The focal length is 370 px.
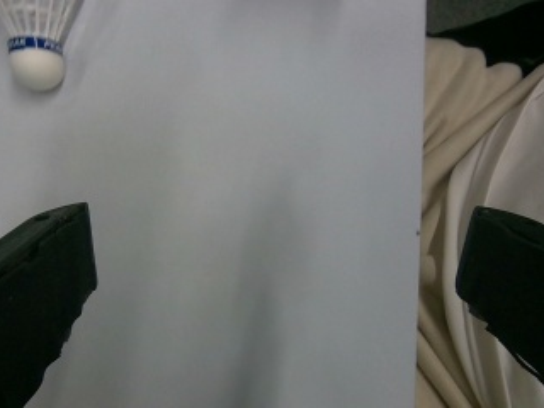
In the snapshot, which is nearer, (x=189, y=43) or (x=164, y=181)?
(x=164, y=181)

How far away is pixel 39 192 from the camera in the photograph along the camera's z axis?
0.591 ft

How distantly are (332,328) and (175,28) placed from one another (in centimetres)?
19.2

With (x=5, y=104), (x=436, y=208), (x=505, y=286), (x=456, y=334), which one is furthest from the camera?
(x=436, y=208)

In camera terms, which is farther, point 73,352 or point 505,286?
point 73,352

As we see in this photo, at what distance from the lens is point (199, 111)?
0.205 m

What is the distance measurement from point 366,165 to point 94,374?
0.570 ft

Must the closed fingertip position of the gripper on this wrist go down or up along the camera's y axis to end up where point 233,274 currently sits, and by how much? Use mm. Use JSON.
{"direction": "down", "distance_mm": 33}

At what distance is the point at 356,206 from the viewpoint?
0.204 meters

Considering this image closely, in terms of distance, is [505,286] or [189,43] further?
[189,43]

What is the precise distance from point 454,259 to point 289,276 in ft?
0.378

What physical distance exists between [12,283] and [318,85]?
195 mm

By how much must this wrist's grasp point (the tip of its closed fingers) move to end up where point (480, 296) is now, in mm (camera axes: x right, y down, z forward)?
(45, 18, -27)

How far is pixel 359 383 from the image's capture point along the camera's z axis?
0.180 m

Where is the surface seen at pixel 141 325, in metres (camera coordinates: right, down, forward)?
(-0.062, 0.058, 0.172)

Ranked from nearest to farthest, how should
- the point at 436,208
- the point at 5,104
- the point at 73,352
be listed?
the point at 73,352 → the point at 5,104 → the point at 436,208

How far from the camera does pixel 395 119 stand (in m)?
0.221

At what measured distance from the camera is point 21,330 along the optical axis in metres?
0.060

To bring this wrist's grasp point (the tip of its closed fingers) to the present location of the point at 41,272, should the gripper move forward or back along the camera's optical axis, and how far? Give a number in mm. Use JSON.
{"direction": "back", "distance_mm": 47}

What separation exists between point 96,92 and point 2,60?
0.057m

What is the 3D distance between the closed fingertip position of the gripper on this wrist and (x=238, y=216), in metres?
0.083

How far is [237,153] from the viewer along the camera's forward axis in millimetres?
202

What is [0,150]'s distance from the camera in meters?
0.183

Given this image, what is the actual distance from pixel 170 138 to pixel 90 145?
4.3 cm

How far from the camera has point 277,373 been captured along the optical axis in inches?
6.92

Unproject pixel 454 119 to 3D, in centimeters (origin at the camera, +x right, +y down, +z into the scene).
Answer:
(13.4, -6.2, 28.2)

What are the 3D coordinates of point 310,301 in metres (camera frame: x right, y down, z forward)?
(0.019, 0.049, 0.187)
